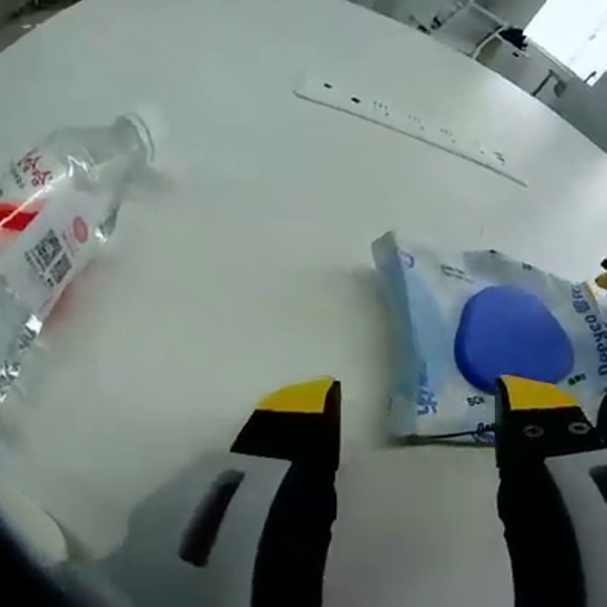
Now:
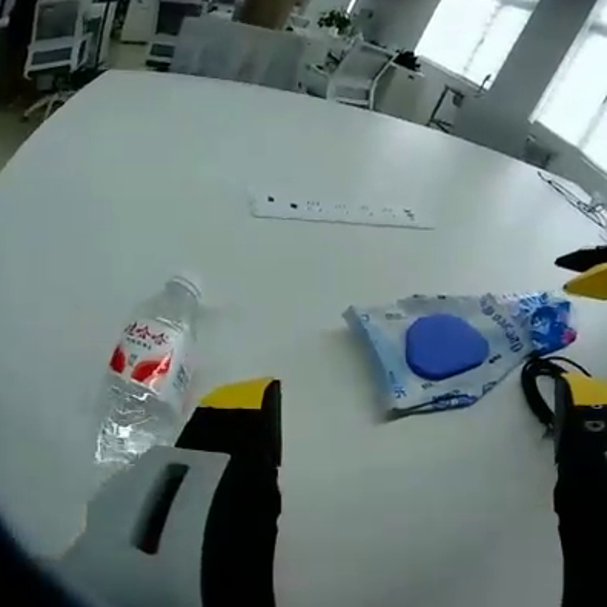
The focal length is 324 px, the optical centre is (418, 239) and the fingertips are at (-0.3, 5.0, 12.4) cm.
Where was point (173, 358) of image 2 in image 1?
[44, 212]
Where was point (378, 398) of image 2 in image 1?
[392, 403]
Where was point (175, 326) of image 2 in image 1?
[73, 166]
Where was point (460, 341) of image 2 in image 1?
[538, 340]
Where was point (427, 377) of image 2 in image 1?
[480, 385]
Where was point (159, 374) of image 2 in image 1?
[5, 228]
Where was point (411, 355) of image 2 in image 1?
[463, 342]
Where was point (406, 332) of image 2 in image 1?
[465, 303]
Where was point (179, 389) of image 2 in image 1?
[33, 266]
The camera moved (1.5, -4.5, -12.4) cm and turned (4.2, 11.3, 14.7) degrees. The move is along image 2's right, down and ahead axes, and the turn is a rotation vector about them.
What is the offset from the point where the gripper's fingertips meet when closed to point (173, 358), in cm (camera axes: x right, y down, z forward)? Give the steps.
In image 1: (44, 212)
Lens distortion: too large to triangulate
Depth by eye ≈ 14.9 cm
Right of the camera ≈ -15.4 cm
Down from the camera ≈ 7.5 cm
Offset = (right, down, depth) − fingertips = (-15.4, 7.5, 14.9) − (-0.3, 5.0, 12.4) = (-15.1, 2.5, 2.5) cm
Would the fingertips close on that exact spot? no
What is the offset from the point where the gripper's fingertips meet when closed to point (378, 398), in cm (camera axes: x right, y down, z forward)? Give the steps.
In image 1: (392, 403)
Lens distortion: too large to triangulate
Depth by eye ≈ 25.7 cm
Right of the camera ≈ -3.5 cm
Down from the camera ≈ 13.9 cm
Offset = (right, down, depth) − fingertips = (-3.5, 13.9, 25.7) − (-0.3, 5.0, 12.4) = (-3.2, 8.9, 13.3) cm
Would the fingertips close on that exact spot? no
